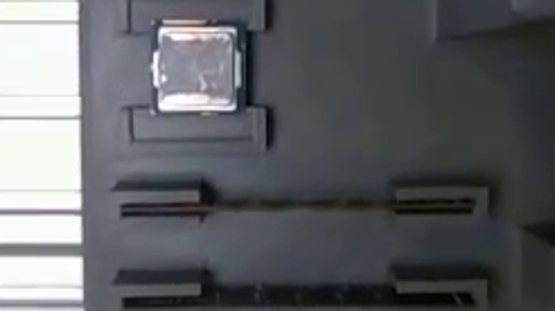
Question: Does the small square silver processor chip @ (197, 64) measure wider than 1.8 cm across?
Answer: Yes

Question: The small square silver processor chip @ (197, 64) is how far from the camera (cm)? Tell me briefly.
Answer: That's 34.3 cm.

